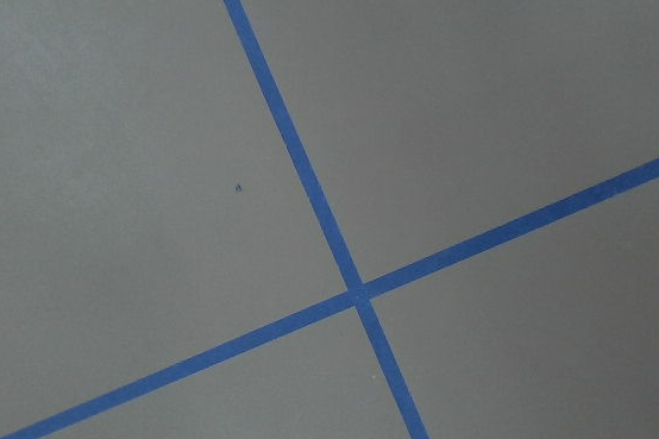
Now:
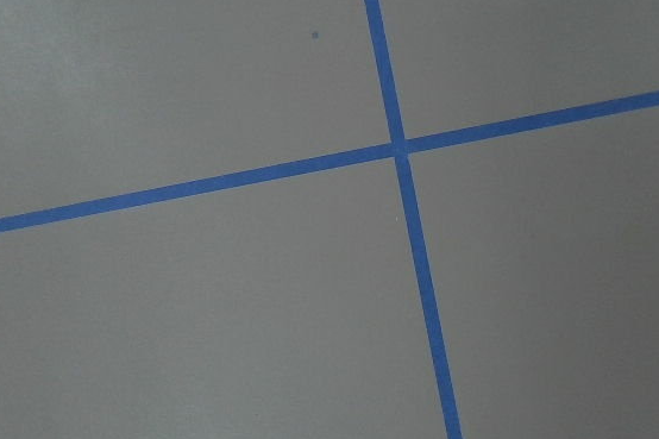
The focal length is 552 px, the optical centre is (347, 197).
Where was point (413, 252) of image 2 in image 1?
[402, 412]
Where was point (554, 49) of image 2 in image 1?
[509, 144]
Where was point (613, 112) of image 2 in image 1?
[596, 201]
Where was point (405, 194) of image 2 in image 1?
[377, 346]
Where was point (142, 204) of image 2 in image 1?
[98, 412]
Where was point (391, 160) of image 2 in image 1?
[353, 309]
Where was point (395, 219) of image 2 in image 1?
[373, 377]
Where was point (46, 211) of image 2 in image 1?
[5, 437]
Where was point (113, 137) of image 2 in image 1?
[54, 345]
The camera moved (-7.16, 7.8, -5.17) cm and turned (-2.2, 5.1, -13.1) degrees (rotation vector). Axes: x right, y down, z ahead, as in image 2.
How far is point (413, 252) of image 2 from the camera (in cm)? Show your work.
Match in image 1: (402, 412)
Lens distortion: small
Without the rotation = (402, 412) rotated by (2.2, -5.1, 13.1) degrees = (306, 389)
Parallax in y = 389 - 252 = 137 px
Pixels from centre = 389 - 197 = 192 px
Depth = (focal length · move down - pixels from centre · move ahead) / parallax = (552 · 7.8 - 192 · (-5.17)) / 137 = (4305.6 - (-992.64)) / 137 = 5298.24 / 137 = 38.7 cm
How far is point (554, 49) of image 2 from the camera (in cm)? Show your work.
Match in image 1: (509, 144)
Lens distortion: small
Without the rotation = (509, 144) rotated by (2.2, -5.1, 13.1) degrees = (468, 156)
Parallax in y = 156 - 49 = 107 px
Pixels from centre = 156 - 197 = -41 px
Depth = (focal length · move down - pixels from centre · move ahead) / parallax = (552 · 7.8 - (-41) · (-5.17)) / 107 = (4305.6 - 211.97) / 107 = 4093.63 / 107 = 38.3 cm
